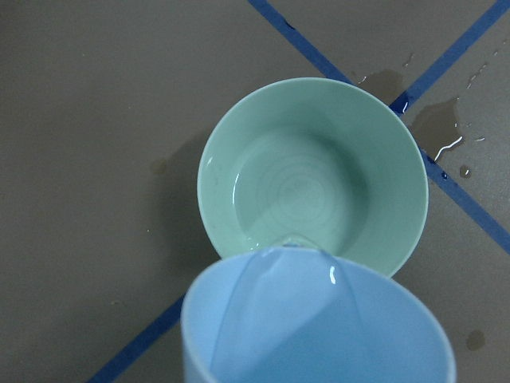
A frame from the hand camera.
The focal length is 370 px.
Let's figure out how wide the cup @ (x=308, y=159) is.
(1) 7.7 centimeters
(2) 11.8 centimeters
(3) 5.0 centimeters
(4) 3.3 centimeters
Answer:
2
